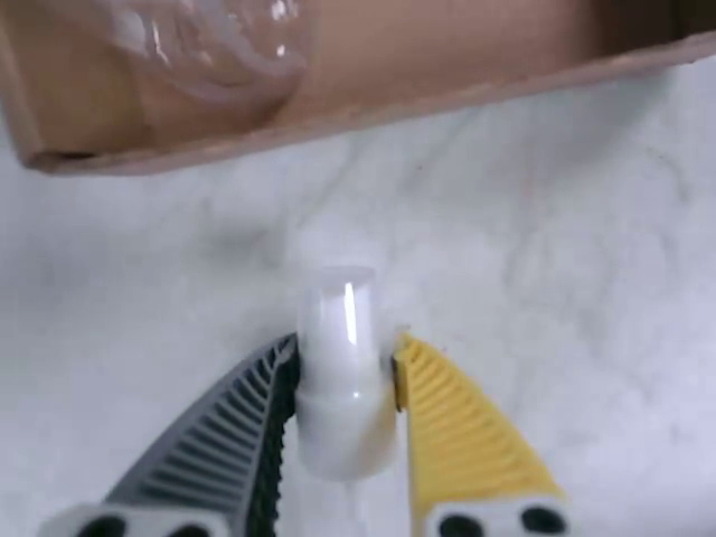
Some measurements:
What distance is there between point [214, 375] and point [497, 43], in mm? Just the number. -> 126
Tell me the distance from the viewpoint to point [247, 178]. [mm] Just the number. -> 145
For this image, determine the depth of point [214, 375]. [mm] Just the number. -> 150
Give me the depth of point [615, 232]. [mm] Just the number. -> 156
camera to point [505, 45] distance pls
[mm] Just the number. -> 144
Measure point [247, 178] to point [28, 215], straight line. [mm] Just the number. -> 61
